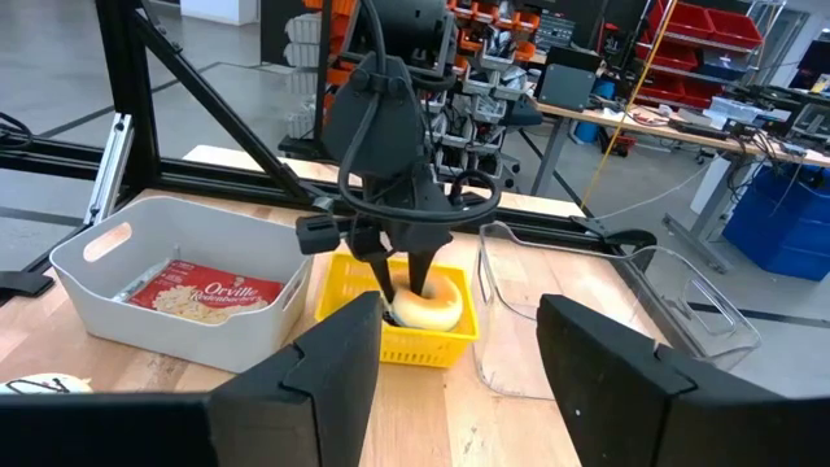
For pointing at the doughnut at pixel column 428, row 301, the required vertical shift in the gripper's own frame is down.
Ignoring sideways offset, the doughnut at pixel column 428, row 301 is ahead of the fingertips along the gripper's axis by 26.3 centimetres.
